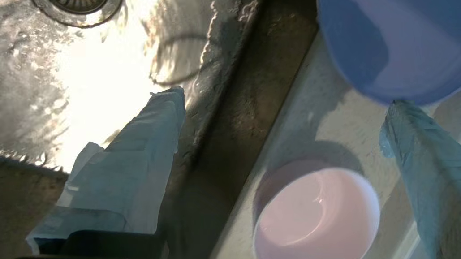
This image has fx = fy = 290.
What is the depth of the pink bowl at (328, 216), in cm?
28.5
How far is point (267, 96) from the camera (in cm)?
32.4
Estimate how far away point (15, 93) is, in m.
0.399
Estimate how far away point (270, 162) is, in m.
0.279
